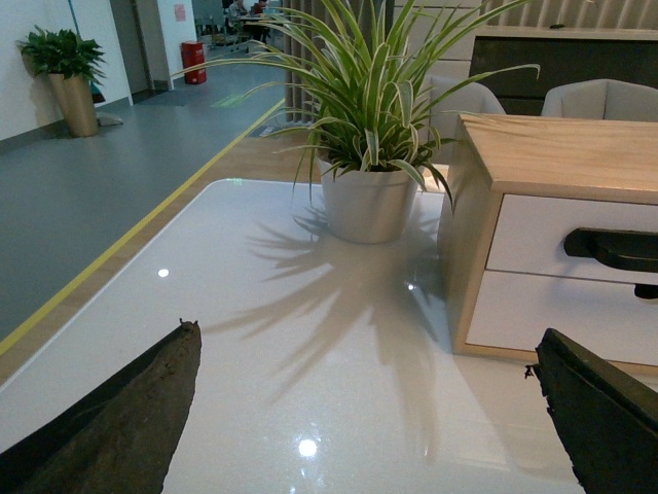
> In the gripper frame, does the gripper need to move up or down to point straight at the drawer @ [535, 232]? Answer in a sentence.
In the gripper's frame, pointing straight at the drawer @ [535, 232] requires the gripper to move down.
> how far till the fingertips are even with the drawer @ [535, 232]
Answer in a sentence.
Along the tool axis, the drawer @ [535, 232] sits beyond the tool tip by 25.3cm.
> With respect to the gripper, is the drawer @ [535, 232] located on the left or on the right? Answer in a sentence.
The drawer @ [535, 232] is positioned to the gripper's right.
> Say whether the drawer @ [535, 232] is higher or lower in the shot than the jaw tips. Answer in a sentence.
In the shot, the drawer @ [535, 232] appears higher than the jaw tips.
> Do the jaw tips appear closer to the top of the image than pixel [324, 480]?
Yes.
